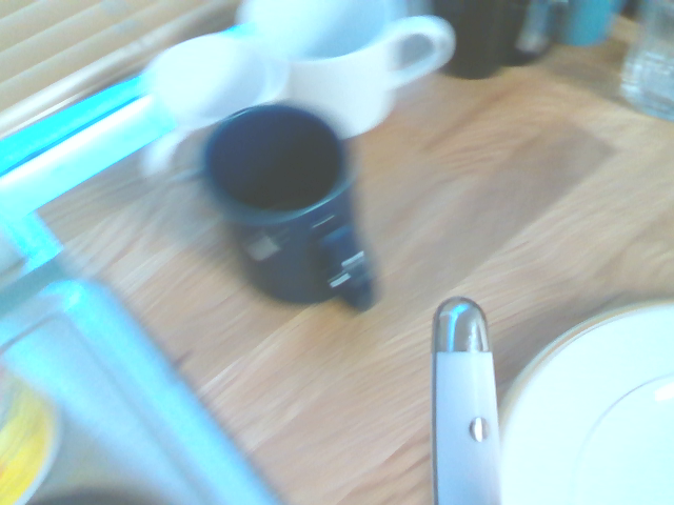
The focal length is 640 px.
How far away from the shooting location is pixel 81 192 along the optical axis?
0.500m

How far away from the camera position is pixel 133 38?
0.576m

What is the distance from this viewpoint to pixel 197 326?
0.420 meters

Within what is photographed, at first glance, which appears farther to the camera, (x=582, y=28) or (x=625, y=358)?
(x=582, y=28)

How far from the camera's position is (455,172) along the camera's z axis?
0.474 metres

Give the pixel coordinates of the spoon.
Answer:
(464,422)

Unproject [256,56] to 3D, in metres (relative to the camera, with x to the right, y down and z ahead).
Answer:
(-0.061, -0.142, 0.477)

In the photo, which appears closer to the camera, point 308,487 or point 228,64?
point 308,487

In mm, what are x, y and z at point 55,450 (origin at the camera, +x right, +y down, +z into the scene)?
(-167, 121, 381)

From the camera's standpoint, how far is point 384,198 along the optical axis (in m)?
0.466

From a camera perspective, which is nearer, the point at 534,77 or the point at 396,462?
the point at 396,462

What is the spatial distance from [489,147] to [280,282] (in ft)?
0.655

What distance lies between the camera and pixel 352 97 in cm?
46.9

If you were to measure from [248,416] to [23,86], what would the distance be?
35.6 centimetres

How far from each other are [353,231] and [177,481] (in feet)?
0.571

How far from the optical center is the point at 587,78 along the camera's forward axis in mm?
520

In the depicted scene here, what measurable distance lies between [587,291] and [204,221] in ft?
0.879

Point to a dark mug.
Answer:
(280, 201)

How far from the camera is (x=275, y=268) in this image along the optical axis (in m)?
0.382
